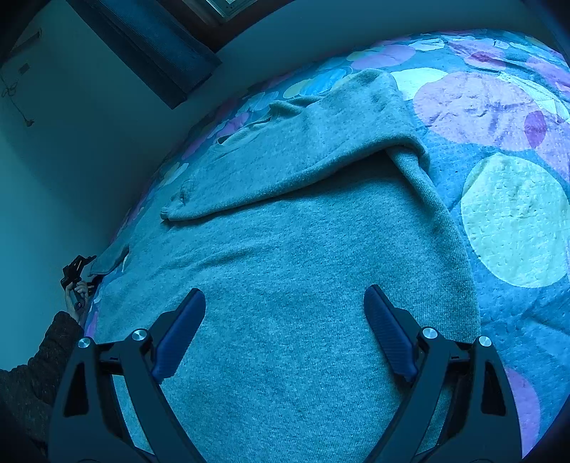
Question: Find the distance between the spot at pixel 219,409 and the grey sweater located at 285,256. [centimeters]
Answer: 11.7 centimeters

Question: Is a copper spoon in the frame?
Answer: no

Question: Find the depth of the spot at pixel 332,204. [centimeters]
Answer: 16.1 centimeters

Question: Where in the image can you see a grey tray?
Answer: grey tray not visible

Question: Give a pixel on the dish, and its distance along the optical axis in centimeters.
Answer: not in the image

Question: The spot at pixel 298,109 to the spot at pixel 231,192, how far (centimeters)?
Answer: 18.7 centimeters

